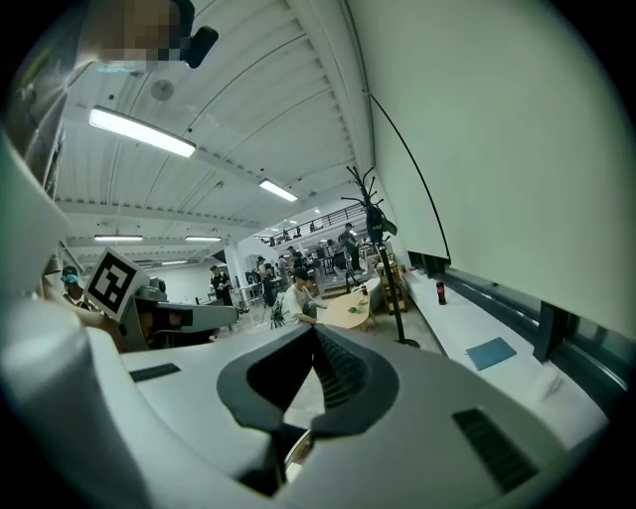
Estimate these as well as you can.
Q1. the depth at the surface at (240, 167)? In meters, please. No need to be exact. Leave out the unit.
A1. 2.22

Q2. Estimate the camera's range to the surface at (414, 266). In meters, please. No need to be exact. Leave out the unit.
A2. 2.45

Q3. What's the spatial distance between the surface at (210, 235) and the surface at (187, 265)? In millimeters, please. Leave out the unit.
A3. 1367

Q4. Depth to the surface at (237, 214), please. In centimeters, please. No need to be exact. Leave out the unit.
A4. 385

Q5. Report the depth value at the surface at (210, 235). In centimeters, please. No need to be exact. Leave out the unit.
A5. 423

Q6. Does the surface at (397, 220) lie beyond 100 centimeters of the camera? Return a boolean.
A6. True

